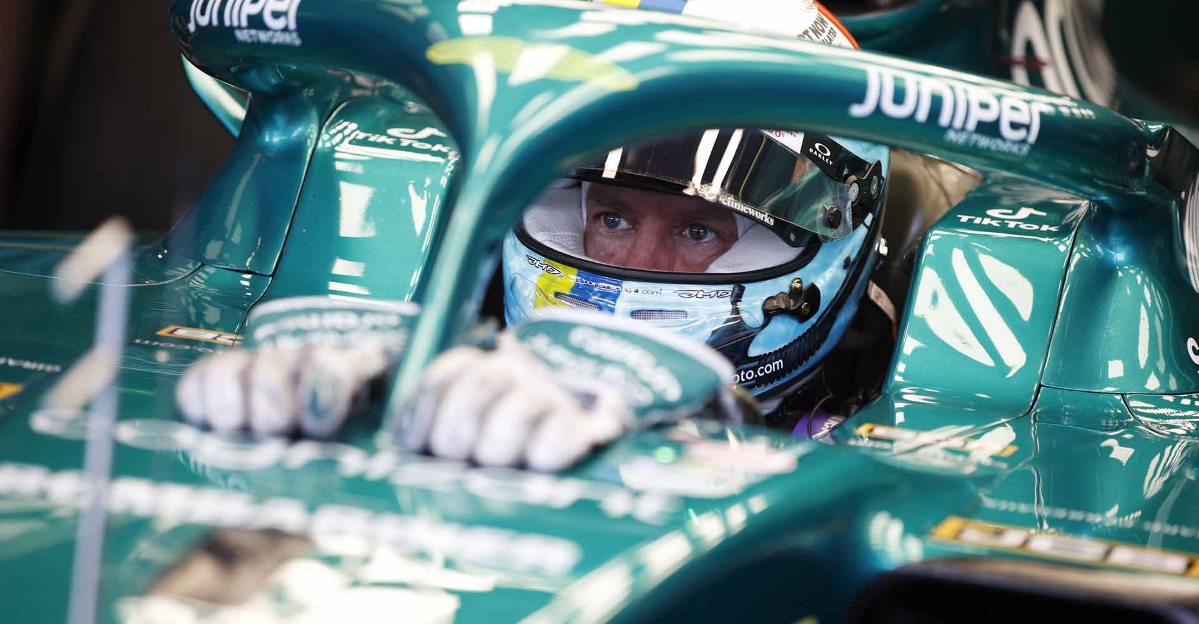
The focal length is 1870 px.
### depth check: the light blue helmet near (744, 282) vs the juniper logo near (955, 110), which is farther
light blue helmet

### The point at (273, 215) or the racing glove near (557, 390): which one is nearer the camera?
racing glove near (557, 390)

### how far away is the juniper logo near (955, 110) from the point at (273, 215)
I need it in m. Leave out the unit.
0.76

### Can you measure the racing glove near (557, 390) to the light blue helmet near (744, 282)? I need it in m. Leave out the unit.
0.54

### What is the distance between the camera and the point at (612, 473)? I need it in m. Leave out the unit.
1.15

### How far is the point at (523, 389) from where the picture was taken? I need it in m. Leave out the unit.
1.15

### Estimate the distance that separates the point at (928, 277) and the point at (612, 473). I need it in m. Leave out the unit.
0.64

